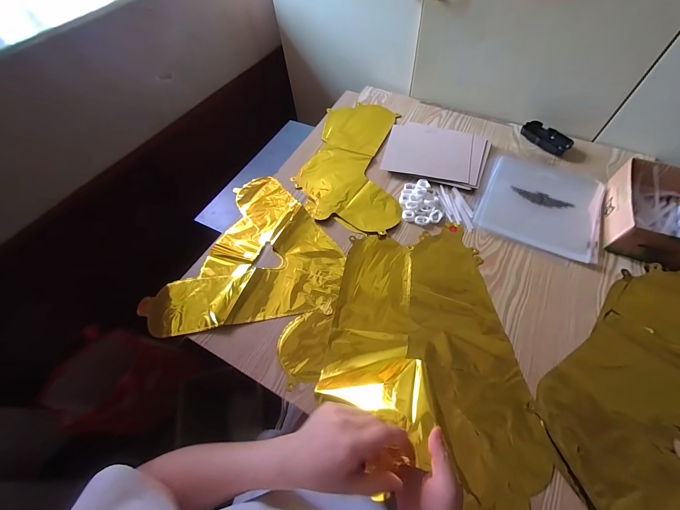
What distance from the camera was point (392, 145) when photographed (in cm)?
70.4

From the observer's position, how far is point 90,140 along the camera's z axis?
630 mm

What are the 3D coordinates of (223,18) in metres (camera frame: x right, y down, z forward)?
(-0.377, -0.763, 0.923)

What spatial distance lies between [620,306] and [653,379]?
114 millimetres

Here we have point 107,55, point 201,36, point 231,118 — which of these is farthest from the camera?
point 231,118

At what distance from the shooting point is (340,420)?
30.1 centimetres

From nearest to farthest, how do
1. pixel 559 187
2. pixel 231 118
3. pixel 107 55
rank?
1. pixel 559 187
2. pixel 107 55
3. pixel 231 118

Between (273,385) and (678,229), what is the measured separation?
76.4 centimetres

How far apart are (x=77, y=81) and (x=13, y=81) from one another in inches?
5.40

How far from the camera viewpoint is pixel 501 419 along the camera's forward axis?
0.40m

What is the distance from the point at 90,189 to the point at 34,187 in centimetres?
10.4

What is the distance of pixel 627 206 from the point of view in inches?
19.53

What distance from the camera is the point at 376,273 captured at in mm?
528

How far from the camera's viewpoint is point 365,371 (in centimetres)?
43.8

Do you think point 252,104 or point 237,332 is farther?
point 252,104

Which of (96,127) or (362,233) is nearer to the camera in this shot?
(362,233)

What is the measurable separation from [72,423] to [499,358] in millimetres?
1078

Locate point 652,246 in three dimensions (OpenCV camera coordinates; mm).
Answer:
(524, -14, 478)

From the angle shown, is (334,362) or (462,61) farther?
(462,61)

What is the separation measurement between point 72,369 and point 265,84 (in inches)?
48.95

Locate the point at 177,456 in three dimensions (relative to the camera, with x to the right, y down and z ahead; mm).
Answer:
(-192, 237, 337)

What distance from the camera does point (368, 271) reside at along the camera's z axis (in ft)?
1.74

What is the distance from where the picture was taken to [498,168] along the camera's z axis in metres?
0.64
